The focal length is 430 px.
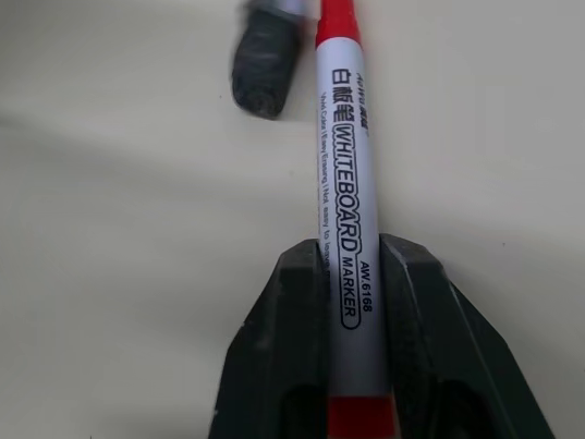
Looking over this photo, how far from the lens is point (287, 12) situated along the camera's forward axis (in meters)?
0.12

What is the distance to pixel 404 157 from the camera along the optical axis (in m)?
0.12

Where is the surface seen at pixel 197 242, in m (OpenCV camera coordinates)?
(-0.023, 0.006, 0.108)

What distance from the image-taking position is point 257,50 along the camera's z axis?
4.60 inches

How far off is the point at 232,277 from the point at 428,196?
0.06m

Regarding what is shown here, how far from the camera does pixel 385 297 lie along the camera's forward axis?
3.48 inches

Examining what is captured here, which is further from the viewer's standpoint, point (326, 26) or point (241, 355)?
point (326, 26)

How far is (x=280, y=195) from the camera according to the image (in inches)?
4.48

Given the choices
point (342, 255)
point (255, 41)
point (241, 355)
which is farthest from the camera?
point (255, 41)

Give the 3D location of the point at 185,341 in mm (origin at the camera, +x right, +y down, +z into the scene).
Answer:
(-24, 28, 98)

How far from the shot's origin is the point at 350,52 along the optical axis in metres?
0.12

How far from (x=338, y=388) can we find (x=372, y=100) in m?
0.08

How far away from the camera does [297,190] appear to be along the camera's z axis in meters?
0.11

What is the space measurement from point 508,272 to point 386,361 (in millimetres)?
43

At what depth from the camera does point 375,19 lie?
135 mm

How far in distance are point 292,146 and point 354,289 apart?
48mm

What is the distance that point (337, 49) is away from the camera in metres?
0.12

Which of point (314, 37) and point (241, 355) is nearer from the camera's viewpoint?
point (241, 355)

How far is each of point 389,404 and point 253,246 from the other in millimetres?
48

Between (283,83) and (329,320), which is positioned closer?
(329,320)

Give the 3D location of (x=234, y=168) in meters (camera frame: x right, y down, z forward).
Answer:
(-0.015, -0.014, 0.116)

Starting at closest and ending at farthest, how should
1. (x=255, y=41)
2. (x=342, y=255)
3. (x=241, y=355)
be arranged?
(x=241, y=355), (x=342, y=255), (x=255, y=41)

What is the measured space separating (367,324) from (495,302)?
1.50 inches
